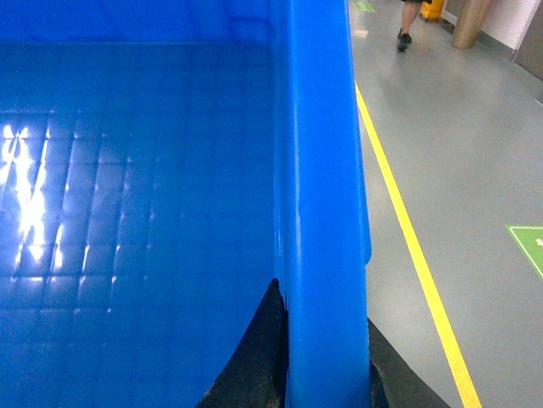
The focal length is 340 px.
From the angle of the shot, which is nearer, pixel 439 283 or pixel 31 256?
pixel 31 256

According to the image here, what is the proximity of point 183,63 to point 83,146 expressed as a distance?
0.325 feet

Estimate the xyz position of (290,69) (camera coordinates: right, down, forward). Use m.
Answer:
(0.003, -0.036, 0.085)

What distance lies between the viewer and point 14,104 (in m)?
0.259

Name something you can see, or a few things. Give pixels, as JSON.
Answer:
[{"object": "person", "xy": [409, 21]}]

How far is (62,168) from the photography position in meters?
0.246

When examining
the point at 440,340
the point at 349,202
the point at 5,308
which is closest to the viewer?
the point at 349,202

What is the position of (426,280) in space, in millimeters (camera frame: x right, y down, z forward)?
(572, 269, 1312)

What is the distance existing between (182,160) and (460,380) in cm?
117.5

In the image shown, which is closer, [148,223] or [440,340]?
[148,223]

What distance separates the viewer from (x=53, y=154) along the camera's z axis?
24.9cm

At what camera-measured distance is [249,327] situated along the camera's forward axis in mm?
73

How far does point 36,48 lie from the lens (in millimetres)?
272

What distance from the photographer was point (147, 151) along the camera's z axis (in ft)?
0.811

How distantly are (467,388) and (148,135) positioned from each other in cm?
120.4

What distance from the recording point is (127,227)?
23.2 cm

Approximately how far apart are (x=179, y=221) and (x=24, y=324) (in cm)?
11.7

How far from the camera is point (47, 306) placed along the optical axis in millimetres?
219
